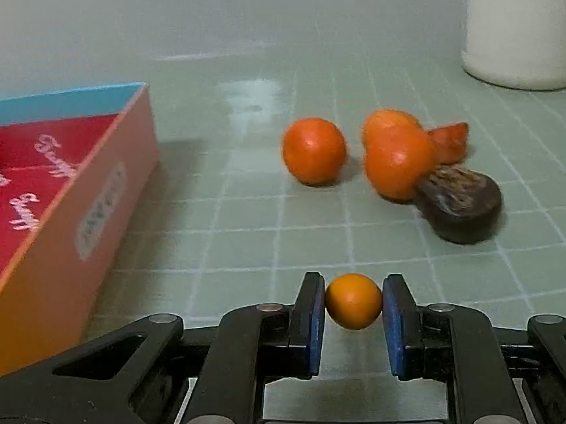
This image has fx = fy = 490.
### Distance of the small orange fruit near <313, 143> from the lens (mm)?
281

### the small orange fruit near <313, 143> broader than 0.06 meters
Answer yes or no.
No.

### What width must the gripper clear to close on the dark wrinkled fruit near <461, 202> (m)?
0.044

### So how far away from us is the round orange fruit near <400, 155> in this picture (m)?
0.263

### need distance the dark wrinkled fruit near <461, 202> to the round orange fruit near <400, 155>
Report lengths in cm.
4.7

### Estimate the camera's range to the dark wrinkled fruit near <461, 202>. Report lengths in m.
0.233

